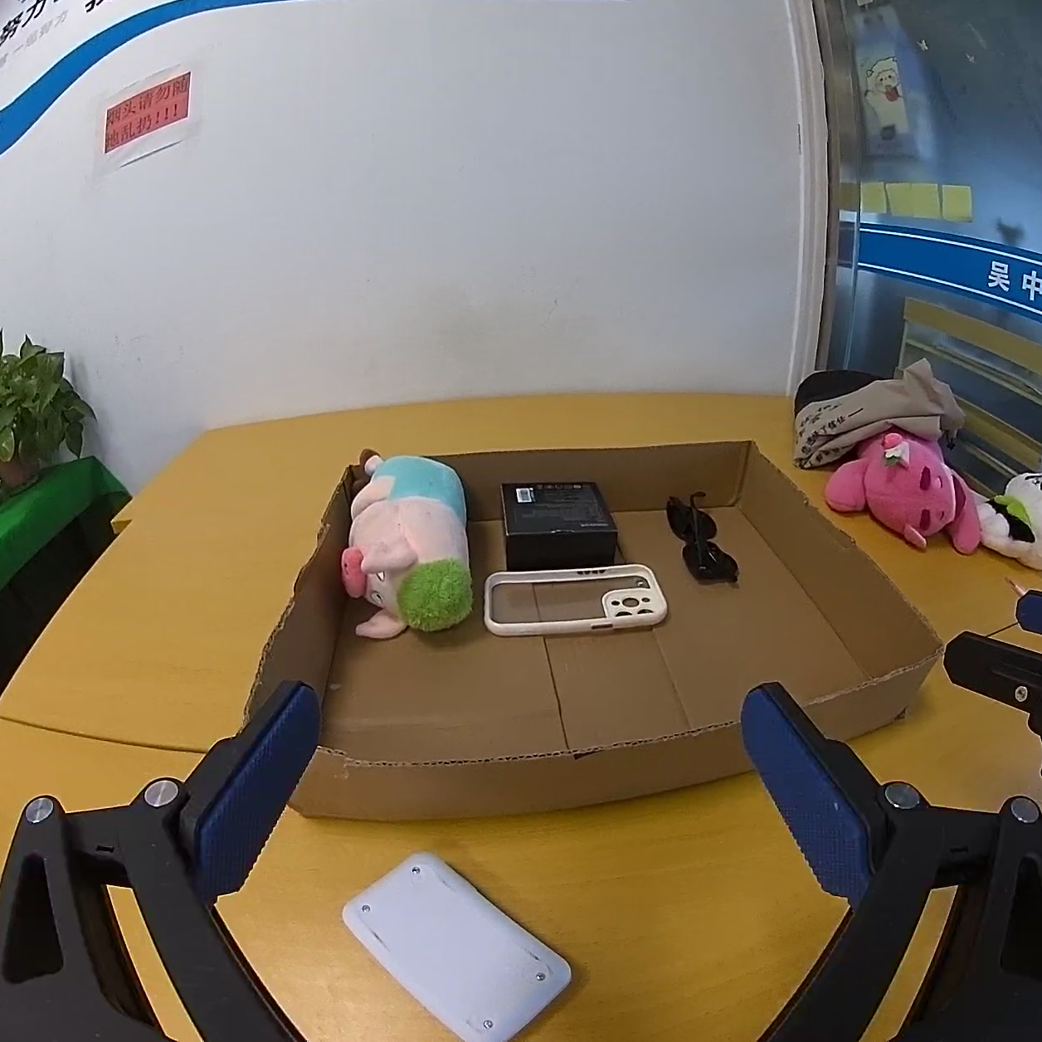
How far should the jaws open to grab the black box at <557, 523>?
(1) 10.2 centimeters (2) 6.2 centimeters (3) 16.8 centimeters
(1)
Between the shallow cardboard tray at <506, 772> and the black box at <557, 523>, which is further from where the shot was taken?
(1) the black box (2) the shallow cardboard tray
(1)
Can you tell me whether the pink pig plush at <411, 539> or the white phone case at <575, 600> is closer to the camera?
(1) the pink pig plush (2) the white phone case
(1)
